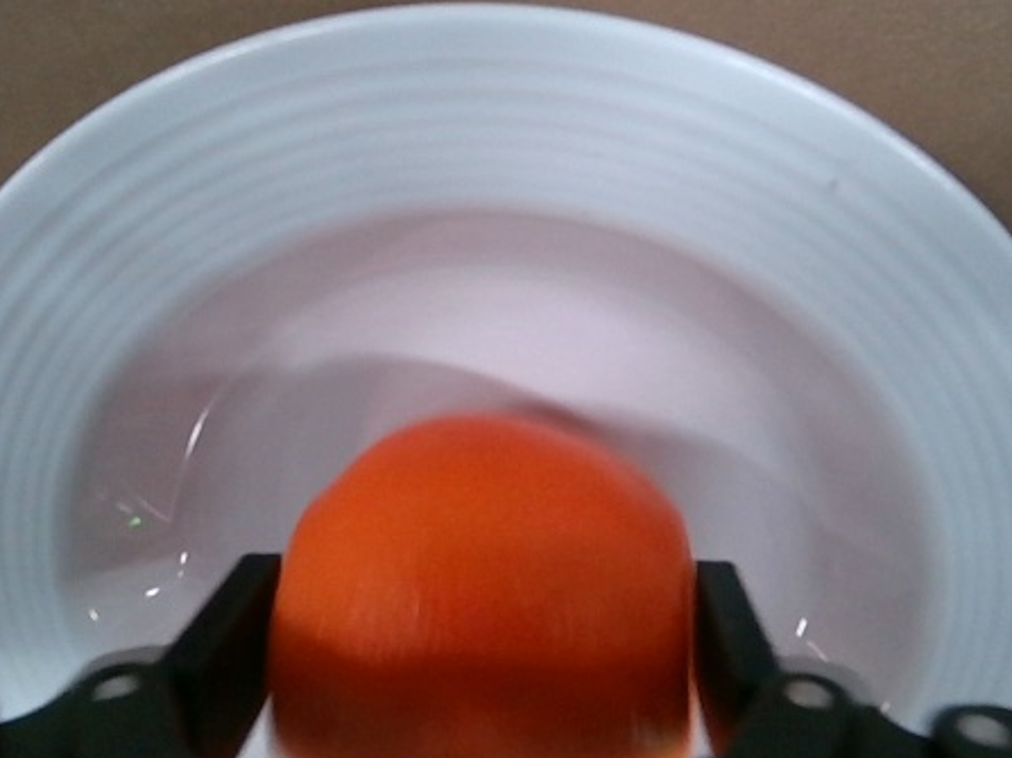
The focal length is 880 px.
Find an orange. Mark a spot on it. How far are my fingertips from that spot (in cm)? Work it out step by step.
Where the fingertips would meet: at (488, 624), depth ≈ 16.4 cm
Orange: at (483, 621), depth ≈ 12.1 cm
Forward = object depth - fingertip depth = 12.1 - 16.4 = -4.3 cm
Right of the fingertips ≈ 0.2 cm
Down from the fingertips ≈ -1.7 cm
Straight-line distance = √(forward² + right² + down²) = √((-4.3)² + 0.2² + (-1.7)²) = 4.6 cm
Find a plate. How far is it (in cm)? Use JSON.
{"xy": [347, 227], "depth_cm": 14.5}
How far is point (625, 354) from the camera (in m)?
0.155
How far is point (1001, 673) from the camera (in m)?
0.163
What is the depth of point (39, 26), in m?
0.148
